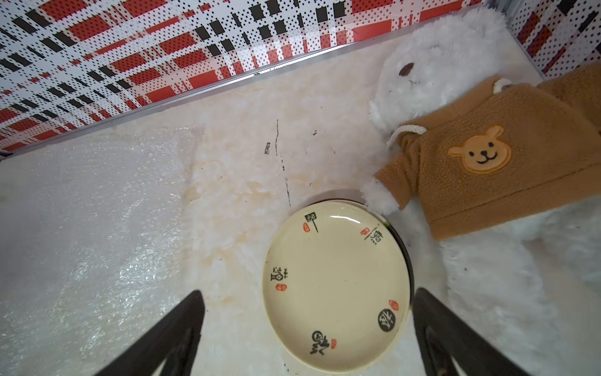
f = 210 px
Q1. Sideways, where's the cream dinner plate at pixel <336, 272> compared to the fingertips?
A1. Right by 4.0 cm.

Q2. Measured only along the gripper's pointing direction, how far away from the fingertips is the cream dinner plate at pixel <336, 272>?
A2. 11.6 cm.

